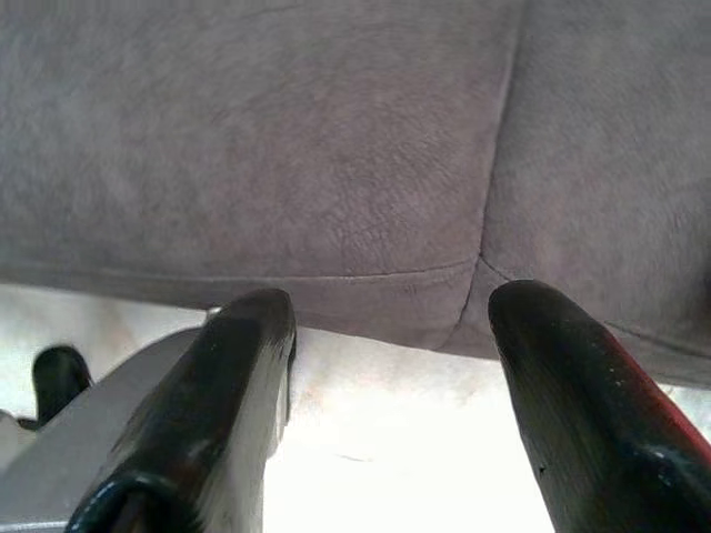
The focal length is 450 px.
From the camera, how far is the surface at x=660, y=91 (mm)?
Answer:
216
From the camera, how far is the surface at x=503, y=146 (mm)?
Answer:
231
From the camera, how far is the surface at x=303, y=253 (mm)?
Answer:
248
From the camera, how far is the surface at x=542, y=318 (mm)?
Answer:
79
